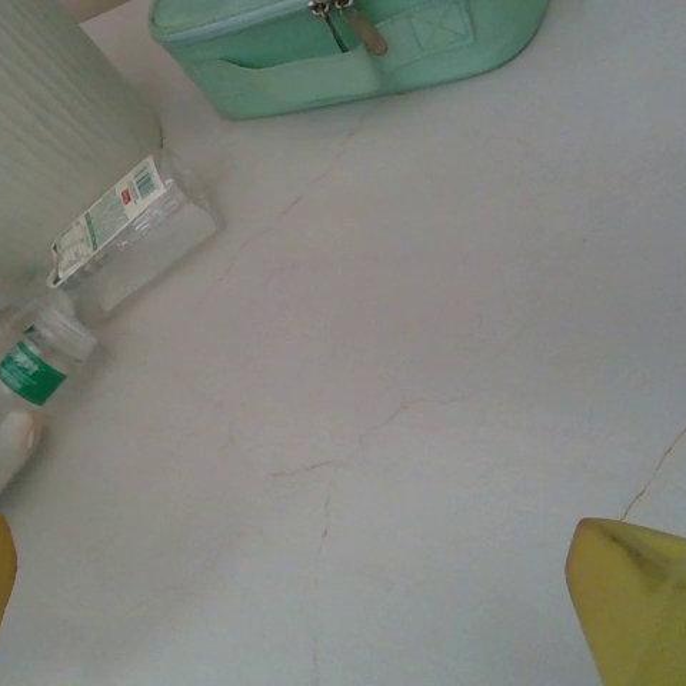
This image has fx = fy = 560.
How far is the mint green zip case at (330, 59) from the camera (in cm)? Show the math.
Real span ~ 21.9 cm
Edges: (176, 59), (509, 59)
Apparent span = 509 - 176 = 333 px
Depth = focal length * real span / apparent span = 560 * 21.9 / 333 = 36.8 cm
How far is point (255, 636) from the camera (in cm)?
27.9
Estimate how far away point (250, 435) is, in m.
0.33
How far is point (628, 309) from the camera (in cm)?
24.8
